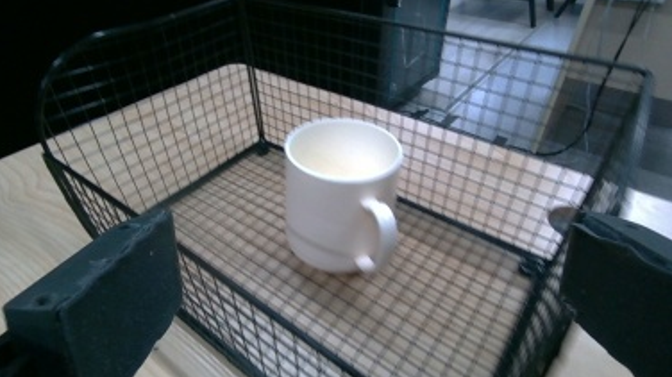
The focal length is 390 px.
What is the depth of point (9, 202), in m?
0.383
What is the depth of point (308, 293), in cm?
29.4
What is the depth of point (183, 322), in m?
0.278
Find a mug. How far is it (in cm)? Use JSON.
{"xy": [342, 193], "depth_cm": 24.0}
